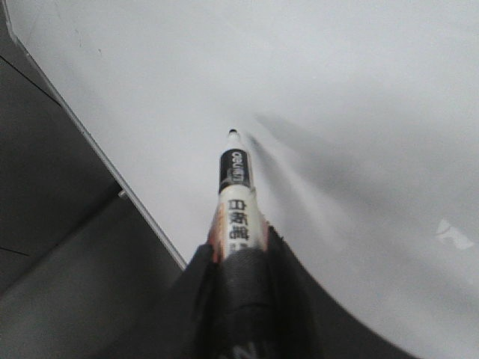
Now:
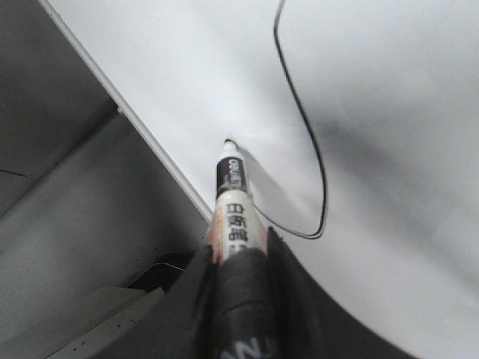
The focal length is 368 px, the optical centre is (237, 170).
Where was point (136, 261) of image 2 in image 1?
hidden
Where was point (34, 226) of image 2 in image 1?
[30, 305]
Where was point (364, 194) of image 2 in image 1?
hidden
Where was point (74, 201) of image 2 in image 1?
[71, 279]
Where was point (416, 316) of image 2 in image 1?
hidden
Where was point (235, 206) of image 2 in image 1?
moved
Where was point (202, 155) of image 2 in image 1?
[191, 233]
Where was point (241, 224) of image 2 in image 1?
moved
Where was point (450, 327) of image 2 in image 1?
hidden
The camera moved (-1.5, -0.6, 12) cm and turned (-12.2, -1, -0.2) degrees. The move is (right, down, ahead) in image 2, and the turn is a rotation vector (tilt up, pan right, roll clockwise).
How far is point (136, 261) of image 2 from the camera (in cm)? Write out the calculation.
In image 1: hidden, so can't triangulate
Depth by eye ≈ 102.3 cm
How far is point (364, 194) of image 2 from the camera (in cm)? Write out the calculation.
In image 1: hidden, so can't triangulate
Depth by eye ≈ 13.7 cm
